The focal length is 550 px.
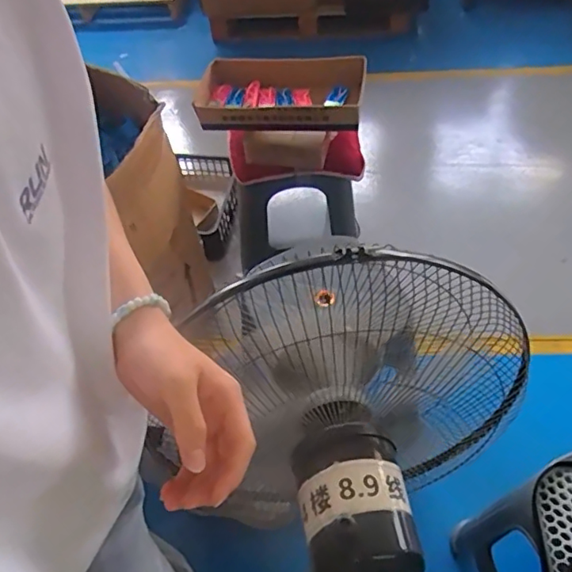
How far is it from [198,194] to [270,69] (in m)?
0.655

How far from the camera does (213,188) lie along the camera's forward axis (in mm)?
2135

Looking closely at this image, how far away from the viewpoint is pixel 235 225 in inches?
79.42

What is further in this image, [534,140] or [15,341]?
[534,140]

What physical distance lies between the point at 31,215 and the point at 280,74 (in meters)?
1.387

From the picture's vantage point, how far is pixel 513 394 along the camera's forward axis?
0.624 metres

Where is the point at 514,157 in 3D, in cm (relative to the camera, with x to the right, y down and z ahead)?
(98.5, -55.5, 238.8)

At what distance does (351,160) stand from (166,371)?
1.264 meters

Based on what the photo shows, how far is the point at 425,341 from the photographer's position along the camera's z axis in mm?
677

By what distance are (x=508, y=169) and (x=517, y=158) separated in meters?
0.065

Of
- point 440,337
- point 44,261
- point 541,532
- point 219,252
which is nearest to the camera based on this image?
point 44,261

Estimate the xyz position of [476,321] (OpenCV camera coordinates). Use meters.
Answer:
(0.217, 0.040, 0.632)

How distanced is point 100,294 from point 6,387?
0.110 meters

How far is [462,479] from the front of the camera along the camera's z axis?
1.495 metres

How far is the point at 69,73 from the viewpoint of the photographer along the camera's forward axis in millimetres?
315

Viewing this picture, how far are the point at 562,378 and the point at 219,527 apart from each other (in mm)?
1065

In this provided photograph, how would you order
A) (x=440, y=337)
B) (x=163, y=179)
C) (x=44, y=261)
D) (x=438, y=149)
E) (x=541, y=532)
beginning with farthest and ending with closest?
(x=438, y=149), (x=163, y=179), (x=541, y=532), (x=440, y=337), (x=44, y=261)

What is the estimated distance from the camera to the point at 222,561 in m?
1.331

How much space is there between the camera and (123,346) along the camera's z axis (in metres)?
0.406

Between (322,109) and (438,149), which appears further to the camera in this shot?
(438,149)

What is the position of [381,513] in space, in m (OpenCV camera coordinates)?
(0.085, 0.202, 0.491)

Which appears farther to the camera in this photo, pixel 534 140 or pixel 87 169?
pixel 534 140

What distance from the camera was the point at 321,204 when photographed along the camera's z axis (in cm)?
205.9
